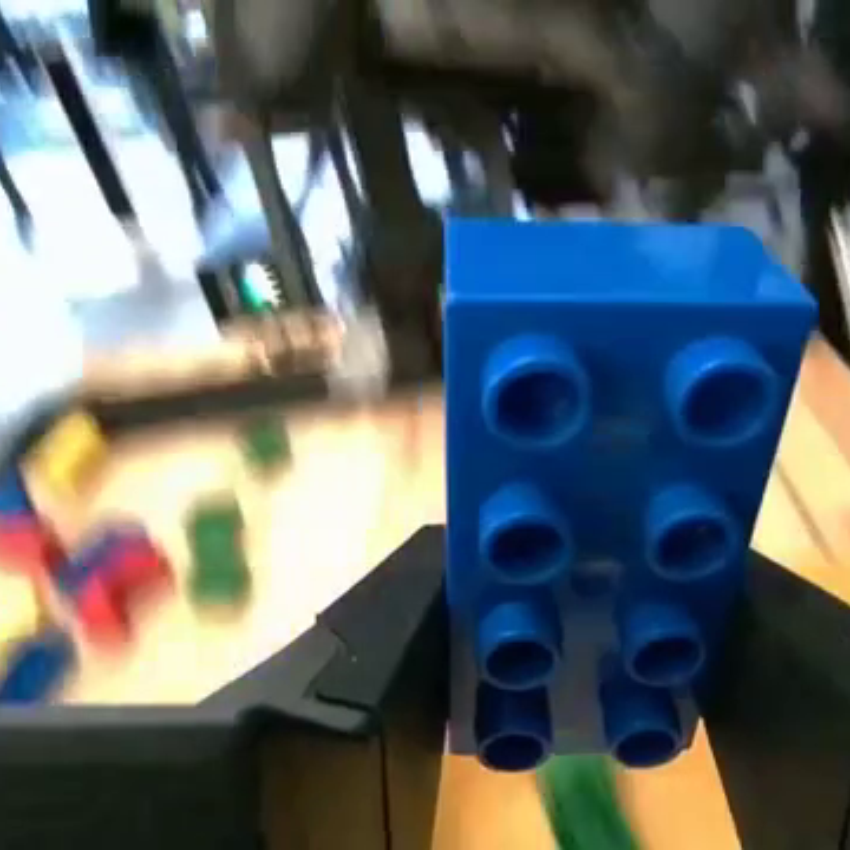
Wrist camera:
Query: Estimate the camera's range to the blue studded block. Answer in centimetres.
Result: approximately 7.4cm
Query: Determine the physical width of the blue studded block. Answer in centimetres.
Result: approximately 3.1cm
